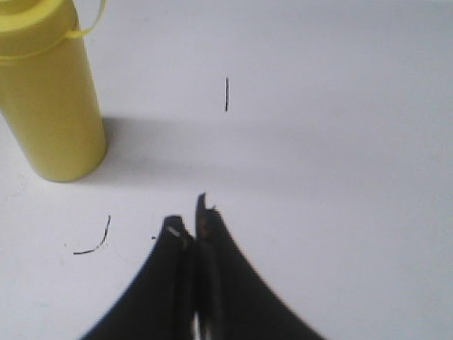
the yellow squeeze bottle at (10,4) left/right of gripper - left
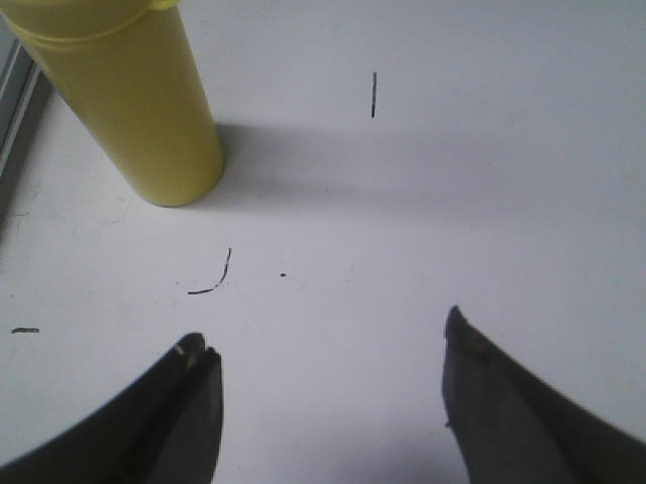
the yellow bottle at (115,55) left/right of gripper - left
